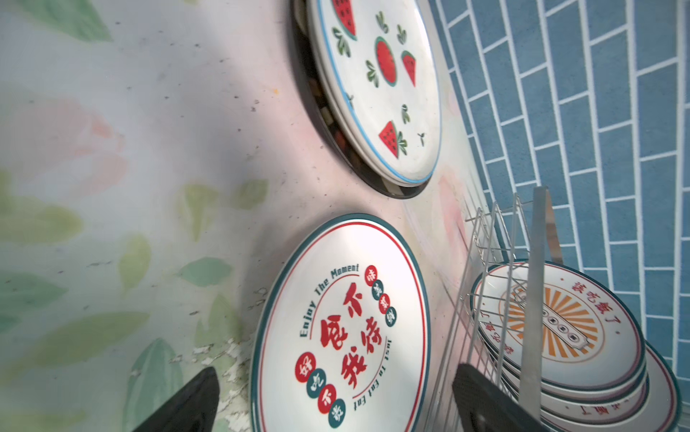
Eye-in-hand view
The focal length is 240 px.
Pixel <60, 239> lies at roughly 101 millimetres from the camera.
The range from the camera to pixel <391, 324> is 225 millimetres.
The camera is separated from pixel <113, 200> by 114 millimetres.
